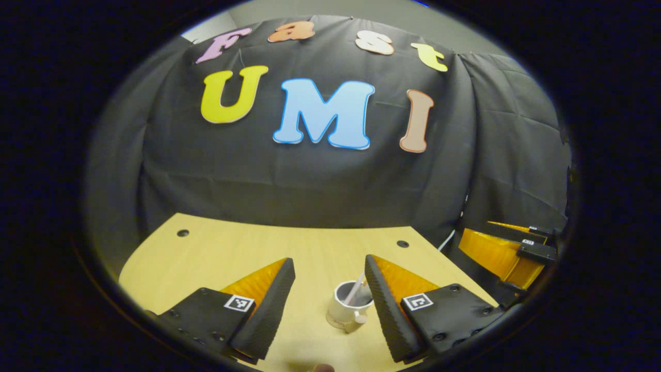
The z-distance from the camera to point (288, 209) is 0.62 m.
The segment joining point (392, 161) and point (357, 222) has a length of 0.32 m.
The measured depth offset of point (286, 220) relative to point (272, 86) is 0.19 m.
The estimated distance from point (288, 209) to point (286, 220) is 0.06 m.
